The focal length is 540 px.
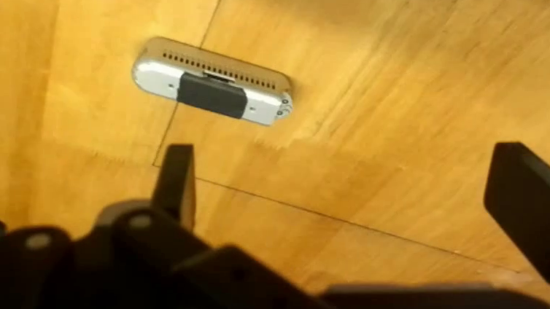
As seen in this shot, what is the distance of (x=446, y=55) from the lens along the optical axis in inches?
11.19

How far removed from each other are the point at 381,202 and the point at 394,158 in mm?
50

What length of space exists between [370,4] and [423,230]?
0.680 feet

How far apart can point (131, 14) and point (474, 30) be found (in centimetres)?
17.6

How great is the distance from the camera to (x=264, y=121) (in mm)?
296

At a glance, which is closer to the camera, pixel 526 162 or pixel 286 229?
pixel 526 162

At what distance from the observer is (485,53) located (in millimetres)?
282

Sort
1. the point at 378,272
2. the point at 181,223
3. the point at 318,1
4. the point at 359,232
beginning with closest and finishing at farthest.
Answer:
1. the point at 181,223
2. the point at 318,1
3. the point at 359,232
4. the point at 378,272

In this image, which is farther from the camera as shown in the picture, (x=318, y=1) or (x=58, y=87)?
(x=58, y=87)

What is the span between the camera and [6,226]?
0.459 m

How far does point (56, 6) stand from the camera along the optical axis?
10.89 inches

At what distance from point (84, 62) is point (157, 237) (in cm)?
22.7

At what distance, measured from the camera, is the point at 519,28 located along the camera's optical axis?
269mm

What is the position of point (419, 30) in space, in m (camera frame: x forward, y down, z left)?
(0.273, -0.063, -0.073)

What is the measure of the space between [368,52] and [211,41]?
0.084 m

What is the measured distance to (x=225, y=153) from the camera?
0.359m

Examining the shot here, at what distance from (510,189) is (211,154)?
0.773 ft

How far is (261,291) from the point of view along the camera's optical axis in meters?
0.085

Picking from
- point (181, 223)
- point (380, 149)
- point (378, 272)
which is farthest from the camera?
point (378, 272)

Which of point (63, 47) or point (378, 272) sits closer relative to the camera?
point (63, 47)

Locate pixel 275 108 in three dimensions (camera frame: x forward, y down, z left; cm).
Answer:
(28.8, -2.5, 0.0)

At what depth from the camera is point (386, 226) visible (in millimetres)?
410

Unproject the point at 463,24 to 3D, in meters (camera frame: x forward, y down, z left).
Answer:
(0.269, -0.065, -0.094)
